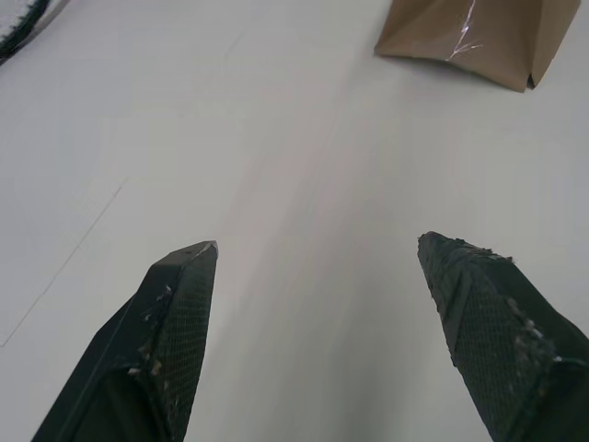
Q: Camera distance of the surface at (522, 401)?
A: 0.061 metres.
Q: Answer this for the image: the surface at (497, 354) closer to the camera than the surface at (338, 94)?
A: Yes.
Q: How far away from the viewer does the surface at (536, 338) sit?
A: 0.058 metres.
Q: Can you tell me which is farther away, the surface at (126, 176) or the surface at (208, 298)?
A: The surface at (126, 176).
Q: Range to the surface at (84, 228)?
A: 0.251 metres.
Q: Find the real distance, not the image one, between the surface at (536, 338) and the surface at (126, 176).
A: 0.265 metres.
